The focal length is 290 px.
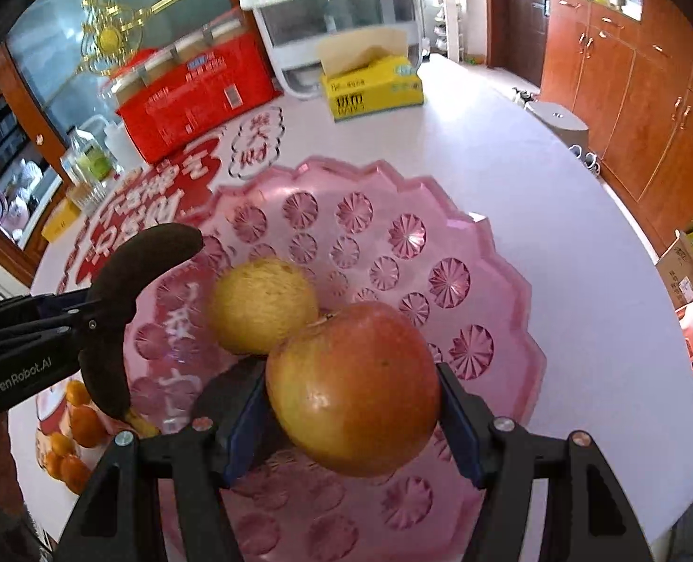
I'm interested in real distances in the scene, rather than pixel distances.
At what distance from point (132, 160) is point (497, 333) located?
730 mm

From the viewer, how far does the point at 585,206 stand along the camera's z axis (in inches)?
8.49

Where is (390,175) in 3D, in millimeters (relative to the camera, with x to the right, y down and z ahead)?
(29, -70, 180)

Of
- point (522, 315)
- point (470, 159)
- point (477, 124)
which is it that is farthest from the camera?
point (477, 124)

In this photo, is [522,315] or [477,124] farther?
[477,124]

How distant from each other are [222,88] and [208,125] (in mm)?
77

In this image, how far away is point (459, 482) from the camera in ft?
0.312

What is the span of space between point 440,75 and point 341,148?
0.957 ft

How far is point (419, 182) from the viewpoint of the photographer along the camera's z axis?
0.168 metres

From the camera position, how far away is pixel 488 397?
11.5cm

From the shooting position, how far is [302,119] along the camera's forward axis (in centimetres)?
38.6

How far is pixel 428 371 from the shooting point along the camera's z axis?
3.39 inches

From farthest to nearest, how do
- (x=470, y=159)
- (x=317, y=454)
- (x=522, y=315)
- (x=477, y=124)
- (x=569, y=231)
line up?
(x=477, y=124) > (x=470, y=159) > (x=569, y=231) > (x=522, y=315) > (x=317, y=454)

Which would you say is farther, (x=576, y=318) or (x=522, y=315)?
(x=576, y=318)

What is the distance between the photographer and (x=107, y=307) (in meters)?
0.121

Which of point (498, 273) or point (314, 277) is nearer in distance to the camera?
point (498, 273)

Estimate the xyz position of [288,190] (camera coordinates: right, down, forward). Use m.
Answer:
(-0.044, -0.070, 0.210)

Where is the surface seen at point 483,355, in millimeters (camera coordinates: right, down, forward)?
(68, 37, 128)

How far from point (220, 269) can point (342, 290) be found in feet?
0.327

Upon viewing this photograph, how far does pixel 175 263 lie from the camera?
0.152m

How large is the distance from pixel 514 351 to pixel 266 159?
0.349 metres

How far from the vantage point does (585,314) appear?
168 millimetres

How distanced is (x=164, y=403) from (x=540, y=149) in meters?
0.485
